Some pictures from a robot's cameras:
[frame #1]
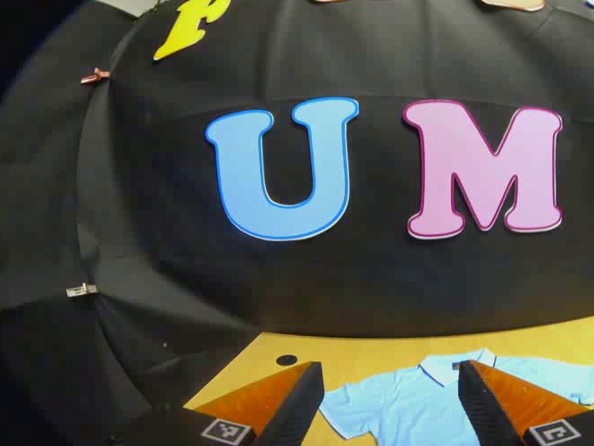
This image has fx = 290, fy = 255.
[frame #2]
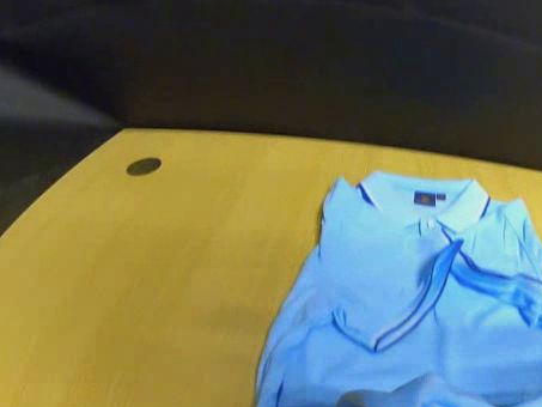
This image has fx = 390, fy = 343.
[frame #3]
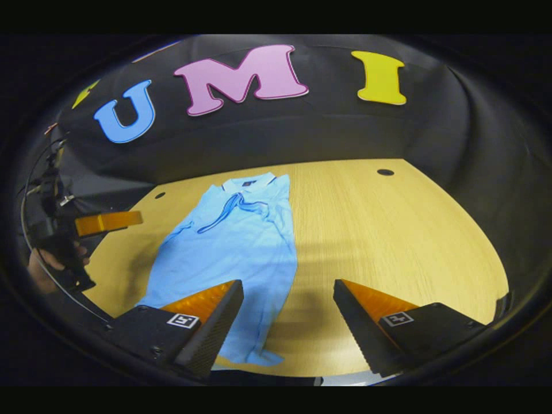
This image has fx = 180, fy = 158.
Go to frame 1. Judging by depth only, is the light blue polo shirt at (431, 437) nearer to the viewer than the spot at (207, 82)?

yes

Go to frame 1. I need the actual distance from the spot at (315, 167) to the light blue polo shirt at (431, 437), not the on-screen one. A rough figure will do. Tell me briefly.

It's about 58 cm.

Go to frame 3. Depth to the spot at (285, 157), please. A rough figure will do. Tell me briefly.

About 65 cm.

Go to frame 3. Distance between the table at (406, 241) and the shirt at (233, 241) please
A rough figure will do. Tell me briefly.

approx 36 cm

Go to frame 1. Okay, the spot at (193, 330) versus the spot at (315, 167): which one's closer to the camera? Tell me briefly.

The nearer one is the spot at (315, 167).

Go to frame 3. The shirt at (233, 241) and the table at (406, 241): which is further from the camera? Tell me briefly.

The shirt, by depth.

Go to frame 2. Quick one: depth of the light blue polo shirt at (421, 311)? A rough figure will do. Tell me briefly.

About 29 cm.

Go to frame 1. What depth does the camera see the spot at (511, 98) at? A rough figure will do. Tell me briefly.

It's 41 cm away.

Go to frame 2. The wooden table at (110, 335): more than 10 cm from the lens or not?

yes

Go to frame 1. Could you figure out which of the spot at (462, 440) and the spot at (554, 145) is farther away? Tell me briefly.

Farther: the spot at (554, 145)

